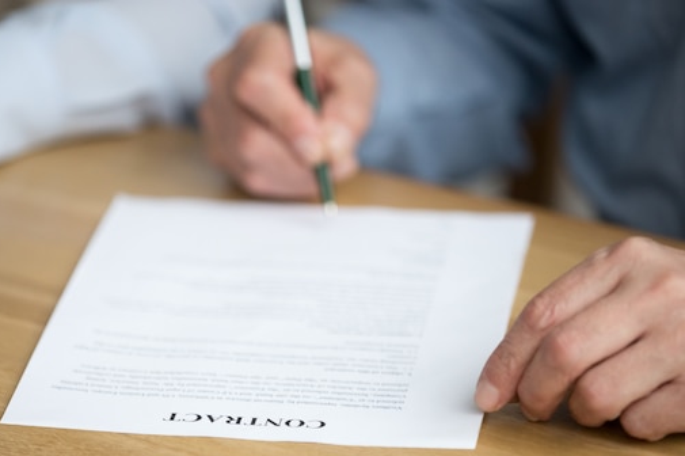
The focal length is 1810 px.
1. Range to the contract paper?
Approximately 829 mm
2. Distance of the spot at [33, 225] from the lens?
Approximately 948 mm
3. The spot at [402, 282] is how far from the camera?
Approximately 865 mm
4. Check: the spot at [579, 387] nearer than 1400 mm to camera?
Yes
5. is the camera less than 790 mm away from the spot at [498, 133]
No
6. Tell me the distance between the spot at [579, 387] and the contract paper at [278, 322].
Approximately 161 mm
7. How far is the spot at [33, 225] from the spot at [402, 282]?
Approximately 208 mm
